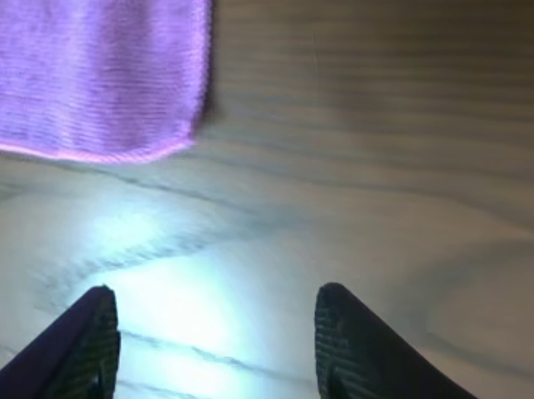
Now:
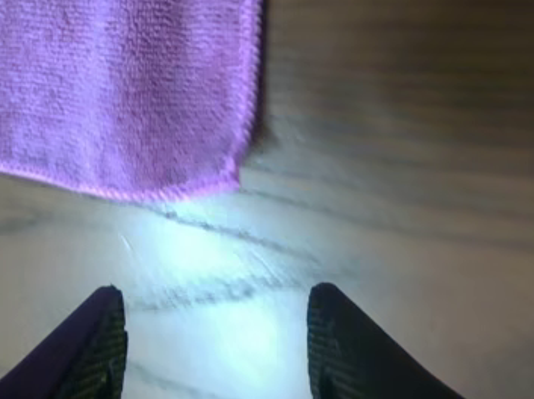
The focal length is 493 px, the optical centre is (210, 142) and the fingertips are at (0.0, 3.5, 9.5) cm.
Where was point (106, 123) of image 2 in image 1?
[82, 95]
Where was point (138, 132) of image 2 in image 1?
[109, 103]
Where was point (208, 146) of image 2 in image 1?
[167, 116]
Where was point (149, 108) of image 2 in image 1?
[119, 83]
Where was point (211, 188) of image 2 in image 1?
[171, 149]
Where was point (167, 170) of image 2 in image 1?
[132, 136]
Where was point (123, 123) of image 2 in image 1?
[97, 95]
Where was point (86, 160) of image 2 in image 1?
[64, 130]
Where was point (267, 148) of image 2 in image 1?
[214, 119]
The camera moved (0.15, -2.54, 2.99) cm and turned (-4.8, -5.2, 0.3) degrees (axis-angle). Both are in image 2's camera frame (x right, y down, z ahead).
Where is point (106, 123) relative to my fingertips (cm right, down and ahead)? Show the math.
In image 1: (82, 95)
Lens distortion: small
Without the rotation = (82, 95) rotated by (4.8, 5.2, -0.3) degrees = (127, 55)
Disparity in y = 55 - 123 = -68 px
Pixels from centre = 55 - 142 = -87 px
Depth = (focal length × move down - pixels from centre × move ahead) / disparity = (493 × (-2.54) - (-87) × 2.99) / (-68) = (-1252.22 - (-260.13)) / (-68) = -992.09 / (-68) = 14.6 cm
Right of the camera = (x - centre x) × depth / focal length = (106 - 210) × 14.6 / 493 = -3.1 cm
Down from the camera = (y - centre y) × depth / focal length = (123 - 142) × 14.6 / 493 = -0.6 cm
From the fingertips = (right, down, depth) - fingertips = (-3.1, -0.6, 14.6) - (0.0, 3.5, 9.5) = (-3.1, -4.1, 5.1) cm
Is that point where the fingertips would close? no
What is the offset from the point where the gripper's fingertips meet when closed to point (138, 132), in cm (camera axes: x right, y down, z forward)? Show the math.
In image 1: (109, 103)
Lens distortion: small
Without the rotation = (109, 103) rotated by (4.8, 5.2, -0.3) degrees = (154, 62)
Disparity in y = 62 - 132 = -70 px
Pixels from centre = 62 - 142 = -80 px
Depth = (focal length × move down - pixels from centre × move ahead) / disparity = (493 × (-2.54) - (-80) × 2.99) / (-70) = (-1252.22 - (-239.2)) / (-70) = -1013.02 / (-70) = 14.5 cm
Right of the camera = (x - centre x) × depth / focal length = (138 - 210) × 14.5 / 493 = -2.1 cm
Down from the camera = (y - centre y) × depth / focal length = (132 - 142) × 14.5 / 493 = -0.3 cm
From the fingertips = (right, down, depth) - fingertips = (-2.1, -0.3, 14.5) - (0.0, 3.5, 9.5) = (-2.1, -3.8, 5.0) cm
Is that point where the fingertips would close? no
